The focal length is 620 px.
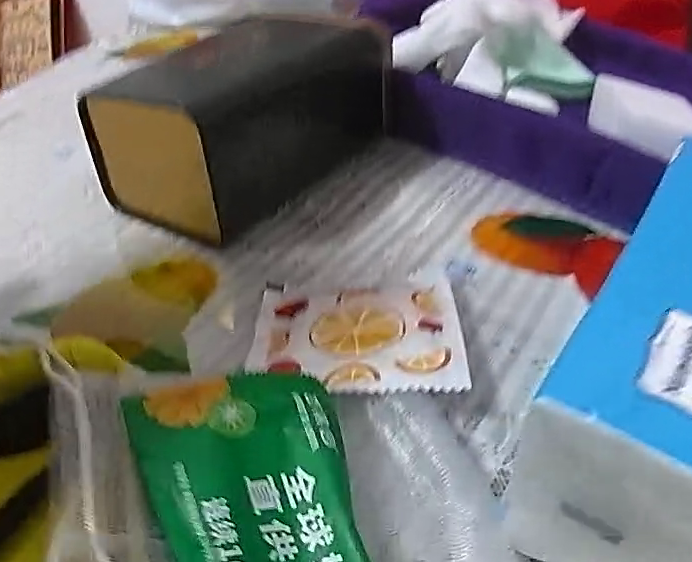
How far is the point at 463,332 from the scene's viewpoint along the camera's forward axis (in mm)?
200

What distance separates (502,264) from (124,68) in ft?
1.180

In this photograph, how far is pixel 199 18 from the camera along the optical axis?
50.7cm

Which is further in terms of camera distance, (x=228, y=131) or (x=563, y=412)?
(x=228, y=131)

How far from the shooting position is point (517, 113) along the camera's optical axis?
258mm

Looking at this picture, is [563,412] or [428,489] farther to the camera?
[428,489]

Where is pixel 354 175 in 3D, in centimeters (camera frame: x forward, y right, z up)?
(28.2, 0.4, 4.9)

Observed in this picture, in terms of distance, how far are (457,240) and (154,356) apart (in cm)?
12.2

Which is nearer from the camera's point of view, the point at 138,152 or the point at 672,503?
the point at 672,503

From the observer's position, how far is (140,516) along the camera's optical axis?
125 mm

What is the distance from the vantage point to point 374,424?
0.546 ft

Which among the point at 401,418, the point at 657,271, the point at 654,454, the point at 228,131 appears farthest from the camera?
the point at 228,131

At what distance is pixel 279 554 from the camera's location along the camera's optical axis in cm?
12.2

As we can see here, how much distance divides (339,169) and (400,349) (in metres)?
0.130

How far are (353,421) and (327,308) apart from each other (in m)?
0.046

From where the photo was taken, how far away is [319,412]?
154 mm

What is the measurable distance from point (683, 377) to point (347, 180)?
0.193 metres

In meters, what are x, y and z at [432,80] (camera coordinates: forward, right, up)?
(0.280, 0.040, 0.097)

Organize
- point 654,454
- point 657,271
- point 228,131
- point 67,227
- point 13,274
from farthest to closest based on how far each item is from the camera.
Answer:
point 67,227
point 13,274
point 228,131
point 657,271
point 654,454

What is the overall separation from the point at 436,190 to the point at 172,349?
0.444ft

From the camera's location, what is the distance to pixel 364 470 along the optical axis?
15.7 centimetres

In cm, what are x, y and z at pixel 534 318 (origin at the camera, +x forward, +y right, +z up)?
(20.5, 6.5, -1.1)

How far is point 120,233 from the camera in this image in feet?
0.849
